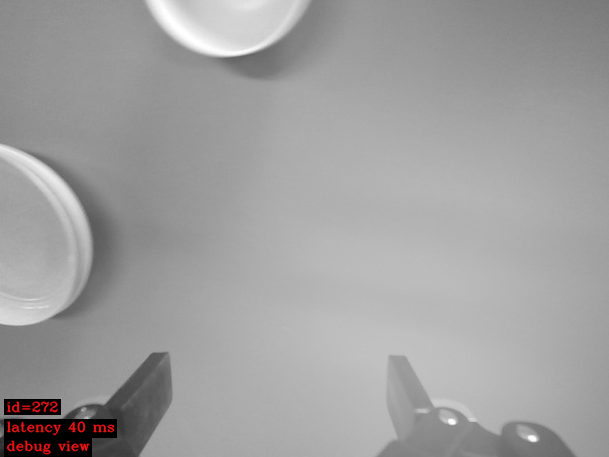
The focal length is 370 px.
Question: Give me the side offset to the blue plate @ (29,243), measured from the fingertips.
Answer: Left by 28.3 cm

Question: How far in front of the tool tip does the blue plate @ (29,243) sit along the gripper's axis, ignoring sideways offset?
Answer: Around 23.0 cm

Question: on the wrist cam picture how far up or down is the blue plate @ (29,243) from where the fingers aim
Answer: Up by 1.9 cm

